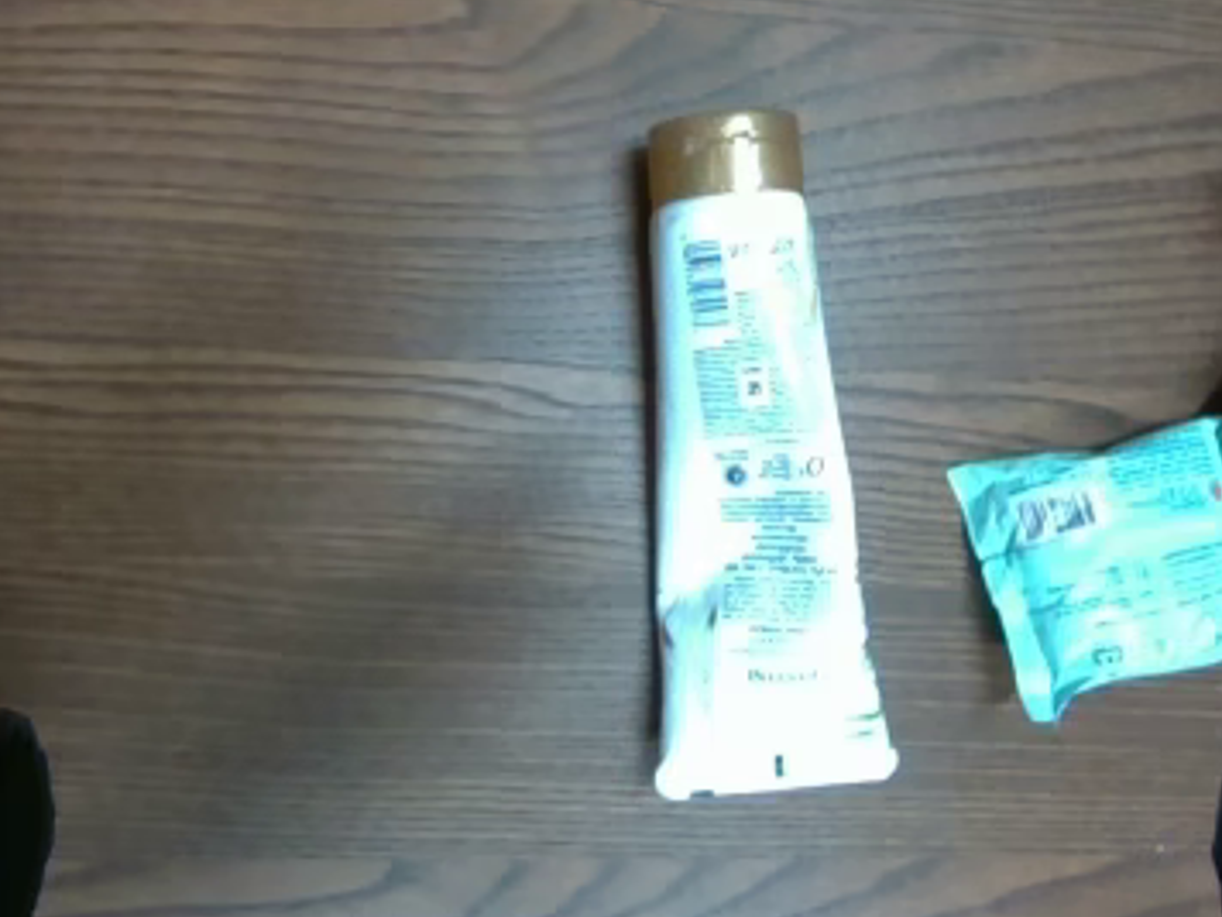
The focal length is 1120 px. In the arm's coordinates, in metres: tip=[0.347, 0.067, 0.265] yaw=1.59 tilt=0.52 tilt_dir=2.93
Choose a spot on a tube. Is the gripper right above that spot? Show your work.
Tube: pixel (774, 719)
Spot straight below the gripper: (501, 523)
Offset right in the image ≈ 0.082 m
Offset up in the image ≈ -0.058 m
Image right, in the arm's axes = (cos(yaw), sin(yaw)) = (cos(1.59), sin(1.59)) = (-0.019, 1.000)
Image up, in the arm's axes = (-sin(yaw), cos(yaw)) = (-1.000, -0.019)
Move = offset right × image right + offset up × image up = 0.082 × (-0.019, 1.000) + (-0.058) × (-1.000, -0.019) = (0.056, 0.083) m
Target = tip + move = (0.347, 0.067) + (0.056, 0.083) = (0.403, 0.150) m
Length of the move = √(0.056² + 0.083²) = 0.100 m
Lined up (within 0.02 m)? 0.100 ≥ 0.02, so no
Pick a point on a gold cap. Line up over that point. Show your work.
Gold cap: pixel (722, 152)
Spot straight below the gripper: (501, 523)
Offset right in the image ≈ 0.062 m
Offset up in the image ≈ 0.113 m
Image right, in the arm's axes = (cos(yaw), sin(yaw)) = (cos(1.59), sin(1.59)) = (-0.019, 1.000)
Image up, in the arm's axes = (-sin(yaw), cos(yaw)) = (-1.000, -0.019)
Move = offset right × image right + offset up × image up = 0.062 × (-0.019, 1.000) + 0.113 × (-1.000, -0.019) = (-0.114, 0.060) m
Target = tip + move = (0.347, 0.067) + (-0.114, 0.060) = (0.233, 0.127) m
Length of the move = √((-0.114)² + 0.060²) = 0.129 m
Lined up already (within 0.02 m)? 0.129 ≥ 0.02, so no
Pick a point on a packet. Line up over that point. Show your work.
Packet: pixel (1172, 564)
Spot straight below the gripper: (501, 523)
Offset right in the image ≈ 0.221 m
Offset up in the image ≈ -0.013 m
Image right, in the arm's axes = (cos(yaw), sin(yaw)) = (cos(1.59), sin(1.59)) = (-0.019, 1.000)
Image up, in the arm's axes = (-sin(yaw), cos(yaw)) = (-1.000, -0.019)
Move = offset right × image right + offset up × image up = 0.221 × (-0.019, 1.000) + (-0.013) × (-1.000, -0.019) = (0.009, 0.221) m
Target = tip + move = (0.347, 0.067) + (0.009, 0.221) = (0.356, 0.288) m
Length of the move = √(0.009² + 0.221²) = 0.221 m
Lined up already (within 0.02 m)? 0.221 ≥ 0.02, so no
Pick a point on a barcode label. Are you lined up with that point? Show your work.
Barcode label: pixel (705, 259)
Spot straight below the gripper: (501, 523)
Offset right in the image ≈ 0.057 m
Offset up in the image ≈ 0.081 m
Image right, in the arm's axes = (cos(yaw), sin(yaw)) = (cos(1.59), sin(1.59)) = (-0.019, 1.000)
Image up, in the arm's axes = (-sin(yaw), cos(yaw)) = (-1.000, -0.019)
Move = offset right × image right + offset up × image up = 0.057 × (-0.019, 1.000) + 0.081 × (-1.000, -0.019) = (-0.082, 0.055) m
Target = tip + move = (0.347, 0.067) + (-0.082, 0.055) = (0.265, 0.122) m
Length of the move = √((-0.082)² + 0.055²) = 0.099 m
Lined up (within 0.02 m)? 0.099 ≥ 0.02, so no
